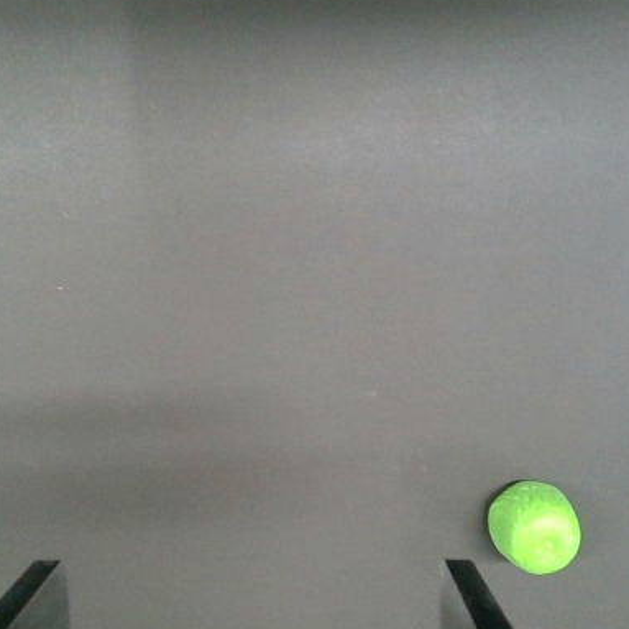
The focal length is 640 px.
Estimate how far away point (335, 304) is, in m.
0.561
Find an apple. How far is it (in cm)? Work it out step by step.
Position in the image: (532, 526)
Endpoints: (504, 558), (565, 496)
Apparent size = √((565 - 504)² + (558 - 496)²) = 87 px
Actual size ≈ 7.6 cm
Distance from the camera = focal length · actual size / apparent size = 640 · 7.6 / 87 = 55.9 cm
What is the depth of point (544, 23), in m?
0.512
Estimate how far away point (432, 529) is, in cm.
60.5
